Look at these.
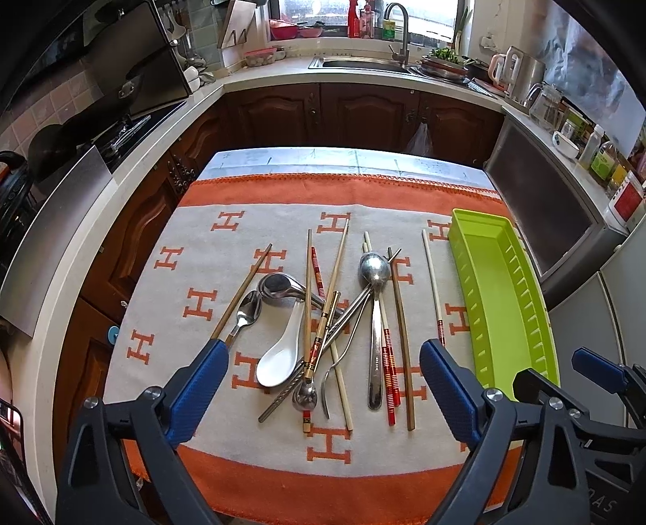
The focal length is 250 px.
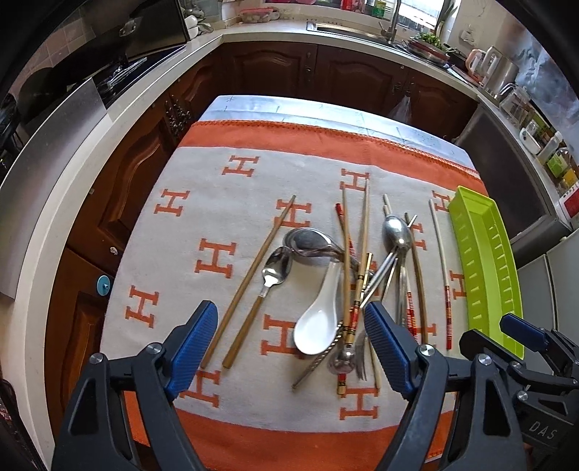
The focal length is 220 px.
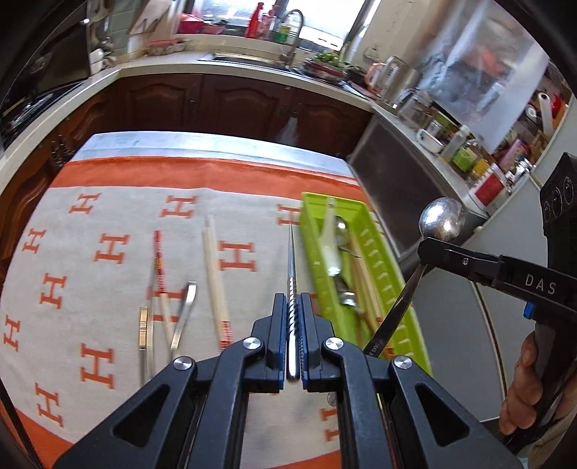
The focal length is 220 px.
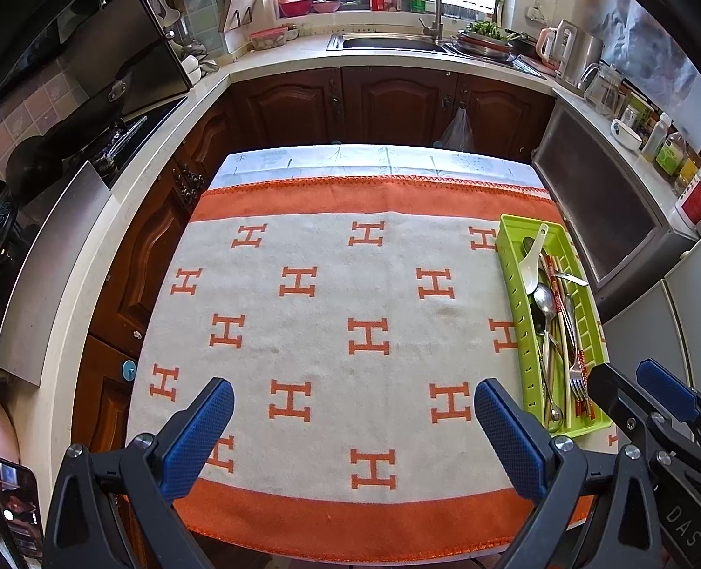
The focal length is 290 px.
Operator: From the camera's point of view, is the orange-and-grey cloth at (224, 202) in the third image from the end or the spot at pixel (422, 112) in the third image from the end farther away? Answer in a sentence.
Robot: The spot at pixel (422, 112) in the third image from the end is the farther one.
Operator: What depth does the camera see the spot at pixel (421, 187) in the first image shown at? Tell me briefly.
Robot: Estimated at 42 cm.
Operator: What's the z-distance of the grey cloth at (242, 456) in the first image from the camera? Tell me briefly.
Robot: Roughly 20 cm from the viewpoint.
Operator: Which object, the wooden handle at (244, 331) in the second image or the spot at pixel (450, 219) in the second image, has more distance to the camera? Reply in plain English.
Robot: Looks like the spot at pixel (450, 219) in the second image.
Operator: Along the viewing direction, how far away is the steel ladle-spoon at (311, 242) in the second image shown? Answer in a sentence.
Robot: The depth is 25 cm.
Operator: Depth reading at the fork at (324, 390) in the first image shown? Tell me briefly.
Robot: Depth: 24 cm.
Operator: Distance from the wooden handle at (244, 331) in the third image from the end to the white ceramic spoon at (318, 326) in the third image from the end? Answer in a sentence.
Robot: They're about 8 cm apart.
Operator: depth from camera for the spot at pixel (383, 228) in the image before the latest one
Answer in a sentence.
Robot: The camera is 78 cm from the spot at pixel (383, 228) in the image before the latest one.
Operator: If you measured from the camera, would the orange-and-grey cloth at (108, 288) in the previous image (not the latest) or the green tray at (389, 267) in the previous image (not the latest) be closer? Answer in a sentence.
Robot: The orange-and-grey cloth is closer to the camera.
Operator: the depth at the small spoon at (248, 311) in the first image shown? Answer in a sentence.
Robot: The small spoon at (248, 311) in the first image shown sits about 29 cm away.
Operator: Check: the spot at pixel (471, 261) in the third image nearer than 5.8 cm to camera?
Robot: no
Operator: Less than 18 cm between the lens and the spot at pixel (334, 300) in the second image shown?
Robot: no
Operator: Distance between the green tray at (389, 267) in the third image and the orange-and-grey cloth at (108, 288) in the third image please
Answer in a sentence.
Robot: The distance is about 37 cm.
